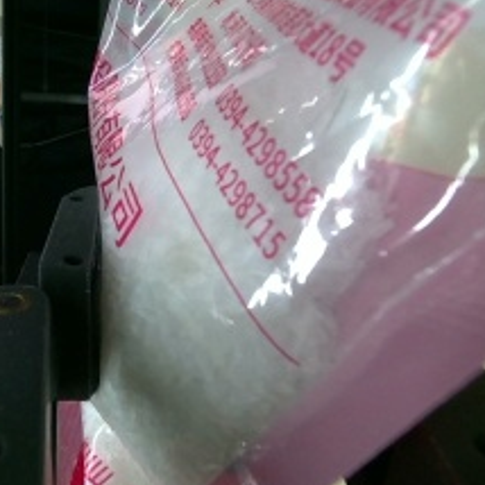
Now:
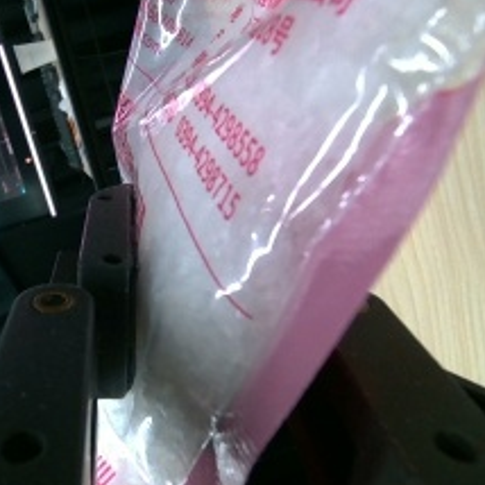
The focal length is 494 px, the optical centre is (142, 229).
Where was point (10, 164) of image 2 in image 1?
out of view
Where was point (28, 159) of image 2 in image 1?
out of view
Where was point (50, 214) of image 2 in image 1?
out of view
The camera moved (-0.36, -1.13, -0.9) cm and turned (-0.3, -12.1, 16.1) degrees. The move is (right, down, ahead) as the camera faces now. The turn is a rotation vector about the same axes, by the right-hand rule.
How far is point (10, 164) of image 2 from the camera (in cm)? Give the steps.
In image 1: out of view, so can't triangulate
Depth ≈ 186.4 cm
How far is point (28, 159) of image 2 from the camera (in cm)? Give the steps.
In image 1: out of view, so can't triangulate
Depth ≈ 187.0 cm
